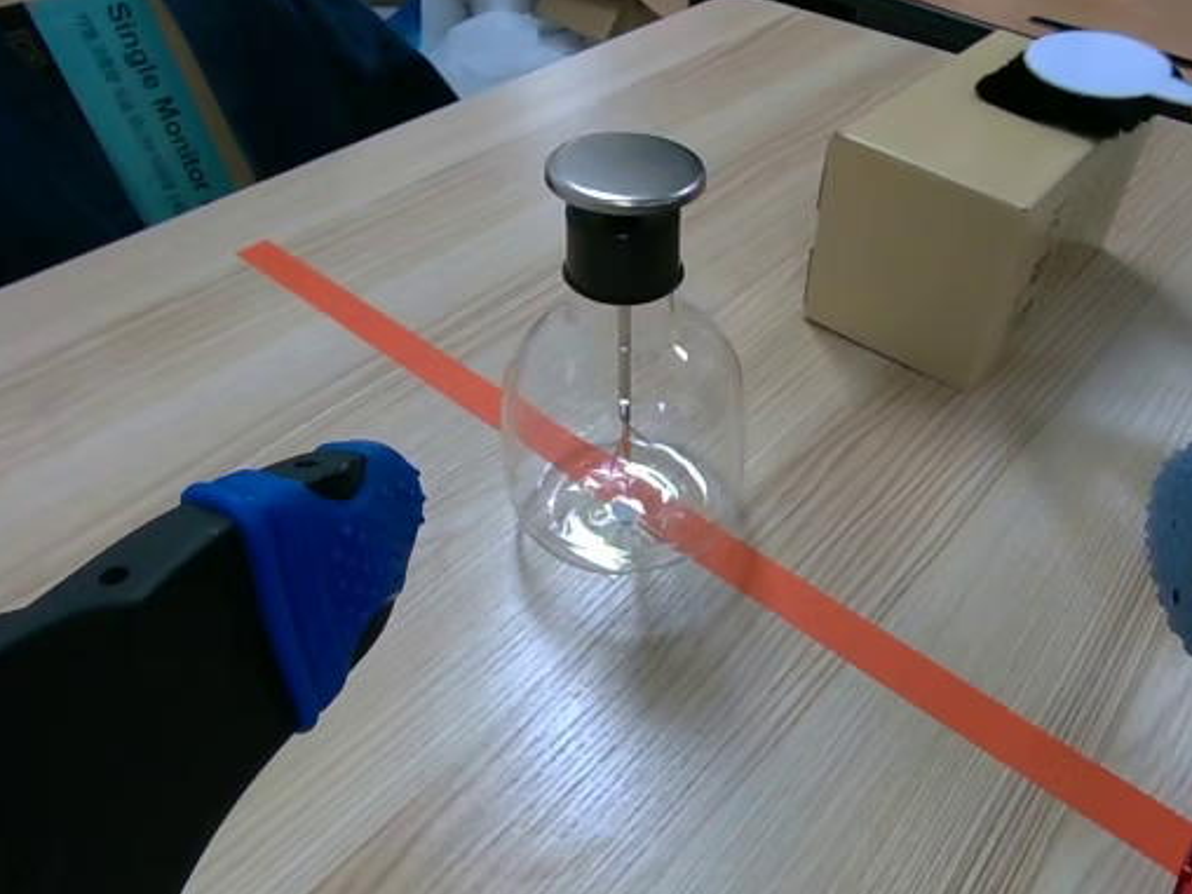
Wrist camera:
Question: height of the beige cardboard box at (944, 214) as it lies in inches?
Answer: The beige cardboard box at (944, 214) stands 4.1 inches high.

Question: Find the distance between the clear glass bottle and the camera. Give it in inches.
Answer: Judging by eye, the clear glass bottle is 12.7 inches from the camera.

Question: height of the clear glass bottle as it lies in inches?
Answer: The clear glass bottle rises 6.1 inches from the table.

